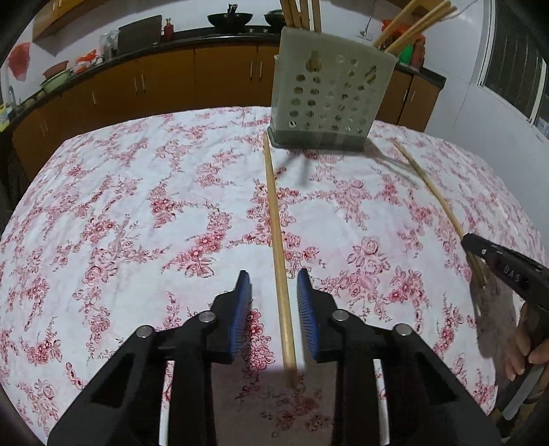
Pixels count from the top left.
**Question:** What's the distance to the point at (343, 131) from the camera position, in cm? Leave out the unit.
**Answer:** 23.4

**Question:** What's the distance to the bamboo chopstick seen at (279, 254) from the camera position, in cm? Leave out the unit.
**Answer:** 14.8

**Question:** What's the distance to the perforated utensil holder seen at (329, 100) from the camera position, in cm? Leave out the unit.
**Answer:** 19.8

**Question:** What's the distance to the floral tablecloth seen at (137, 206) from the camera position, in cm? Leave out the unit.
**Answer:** 16.3

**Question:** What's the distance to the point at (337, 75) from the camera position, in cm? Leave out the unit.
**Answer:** 17.4

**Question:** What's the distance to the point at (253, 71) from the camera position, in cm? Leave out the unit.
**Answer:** 104.3

